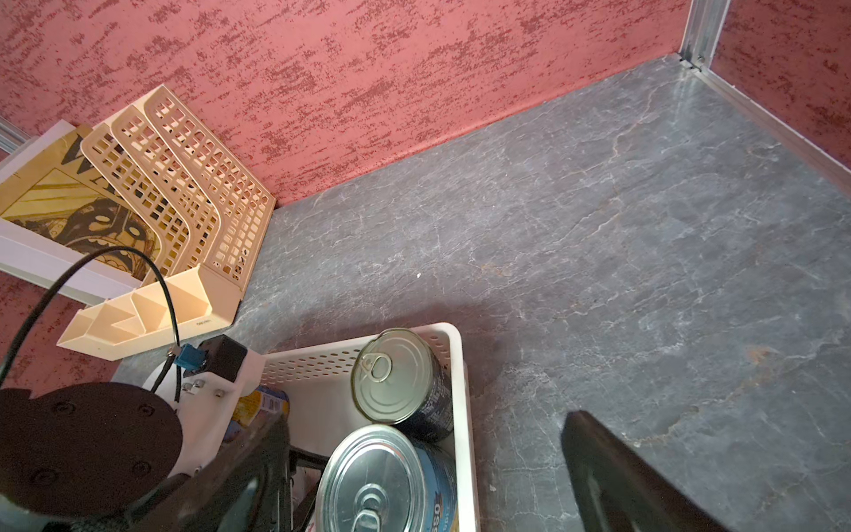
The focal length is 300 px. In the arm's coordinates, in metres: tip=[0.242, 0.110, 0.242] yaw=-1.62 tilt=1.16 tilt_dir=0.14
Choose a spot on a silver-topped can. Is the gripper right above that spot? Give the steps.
Silver-topped can: pixel (400, 381)
Spot straight below the gripper: (524, 483)
Gap right in the image ≈ -0.072 m
Gap up in the image ≈ 0.060 m
Image right, in the arm's axes = (cos(yaw), sin(yaw)) = (cos(-1.62), sin(-1.62)) = (-0.049, -0.999)
Image up, in the arm's axes = (-sin(yaw), cos(yaw)) = (0.999, -0.049)
Move = gap right × image right + gap up × image up = -0.072 × (-0.049, -0.999) + 0.060 × (0.999, -0.049) = (0.063, 0.069) m
Goal = tip + move = (0.242, 0.110) + (0.063, 0.069) = (0.305, 0.179) m
Length of the move = √(0.063² + 0.069²) = 0.093 m
Lined up (within 0.02 m)? 0.093 ≥ 0.02, so no
